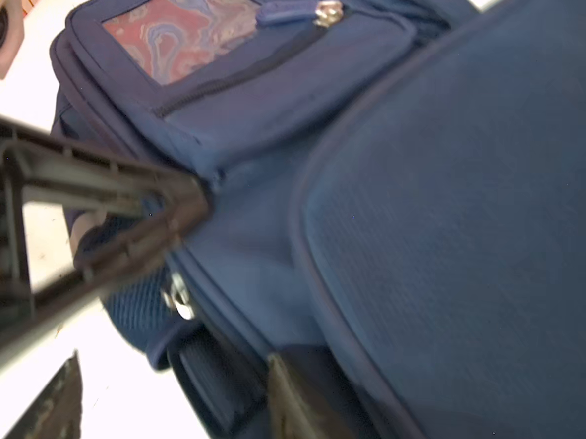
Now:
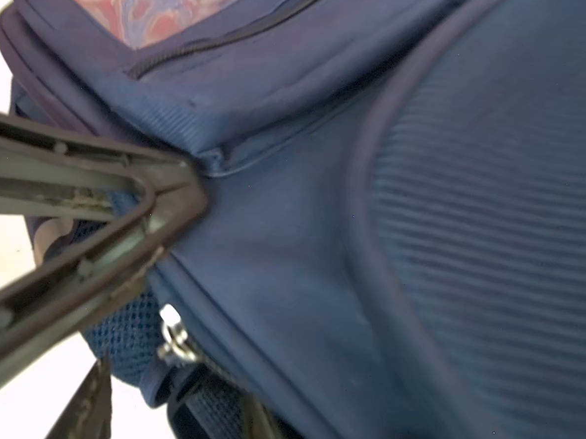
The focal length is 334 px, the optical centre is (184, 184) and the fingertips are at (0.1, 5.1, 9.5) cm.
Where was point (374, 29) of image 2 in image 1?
[338, 81]
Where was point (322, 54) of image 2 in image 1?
[294, 102]
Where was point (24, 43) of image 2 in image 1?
[76, 74]
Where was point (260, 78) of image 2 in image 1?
[249, 120]
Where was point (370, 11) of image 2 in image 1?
[342, 61]
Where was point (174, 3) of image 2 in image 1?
[196, 41]
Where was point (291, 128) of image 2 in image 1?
[272, 155]
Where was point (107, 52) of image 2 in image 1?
[141, 90]
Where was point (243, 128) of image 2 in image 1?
[234, 158]
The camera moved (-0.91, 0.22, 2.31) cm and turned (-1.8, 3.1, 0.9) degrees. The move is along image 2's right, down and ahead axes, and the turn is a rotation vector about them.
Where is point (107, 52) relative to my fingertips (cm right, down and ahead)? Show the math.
Same point in image 1: (141, 90)
Lens distortion: small
Corrected for the turn = (141, 90) rotated by (1.8, -3.1, -0.9) degrees = (120, 79)
Parallax in y = 79 - 52 = 27 px
Pixels from centre = 79 - 184 = -105 px
Depth = (focal length · move down - pixels from centre · move ahead) / parallax = (334 · 0.22 - (-105) · 2.31) / 27 = (73.48 - (-242.55)) / 27 = 316.03 / 27 = 11.7 cm
Right of the camera ≈ -2.7 cm
Down from the camera ≈ -4.3 cm
Offset = (right, down, depth) - fingertips = (-2.7, -4.3, 11.7) - (0.1, 5.1, 9.5) = (-2.8, -9.4, 2.2) cm
Between the fingers? no
